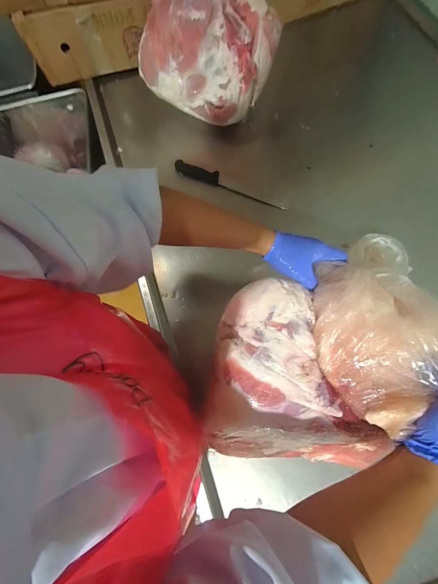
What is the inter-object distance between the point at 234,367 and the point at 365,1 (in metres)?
1.370

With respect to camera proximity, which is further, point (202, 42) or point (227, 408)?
point (202, 42)

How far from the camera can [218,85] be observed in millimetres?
628

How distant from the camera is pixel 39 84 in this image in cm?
108.3

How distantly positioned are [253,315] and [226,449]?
0.245 m

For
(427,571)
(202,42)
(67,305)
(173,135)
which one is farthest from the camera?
(173,135)

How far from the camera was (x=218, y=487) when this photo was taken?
0.505m

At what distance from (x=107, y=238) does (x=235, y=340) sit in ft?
0.778

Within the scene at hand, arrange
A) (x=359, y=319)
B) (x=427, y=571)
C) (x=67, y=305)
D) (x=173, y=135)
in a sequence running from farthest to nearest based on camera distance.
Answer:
(x=173, y=135)
(x=427, y=571)
(x=359, y=319)
(x=67, y=305)

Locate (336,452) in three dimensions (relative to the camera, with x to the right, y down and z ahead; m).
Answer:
(0.192, 0.262, 0.417)

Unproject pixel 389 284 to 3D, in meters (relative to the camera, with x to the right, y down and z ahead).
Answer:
(0.256, -0.012, 0.377)

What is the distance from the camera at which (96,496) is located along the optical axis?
0.474 feet

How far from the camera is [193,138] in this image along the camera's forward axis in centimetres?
74.0

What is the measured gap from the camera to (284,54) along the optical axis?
0.961 metres

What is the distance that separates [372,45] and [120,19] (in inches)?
35.94

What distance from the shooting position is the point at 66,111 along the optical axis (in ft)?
3.648

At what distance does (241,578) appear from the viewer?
20.9 cm

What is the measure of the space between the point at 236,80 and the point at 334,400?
29.48 inches

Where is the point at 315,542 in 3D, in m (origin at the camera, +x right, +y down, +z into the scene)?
(0.086, 0.224, 0.232)

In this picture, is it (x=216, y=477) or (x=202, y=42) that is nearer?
(x=216, y=477)

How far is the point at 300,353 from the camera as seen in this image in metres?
0.363

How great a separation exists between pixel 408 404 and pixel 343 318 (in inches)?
4.88

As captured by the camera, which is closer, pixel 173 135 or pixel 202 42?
pixel 202 42
